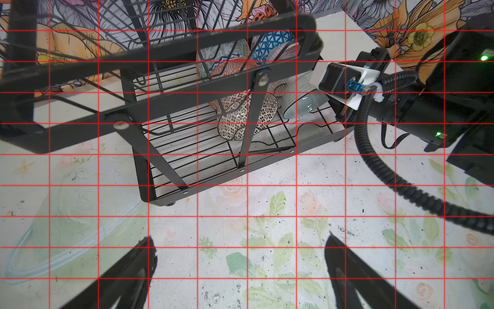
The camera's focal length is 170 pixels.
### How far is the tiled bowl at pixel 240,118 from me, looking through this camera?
36 centimeters

